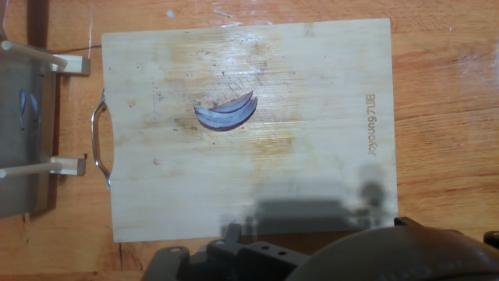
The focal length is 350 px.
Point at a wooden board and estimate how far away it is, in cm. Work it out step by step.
Position in the image: (284, 175)
Edges: (114, 138), (393, 122)
Span in pixels = √((393 - 114)² + (138 - 122)²) = 279 px
Real span ≈ 32.4 cm
Depth = focal length · real span / span in pixels = 350 · 32.4 / 279 = 40.6 cm
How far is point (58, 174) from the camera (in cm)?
42.5
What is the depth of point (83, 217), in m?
0.425
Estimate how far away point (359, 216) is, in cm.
41.2
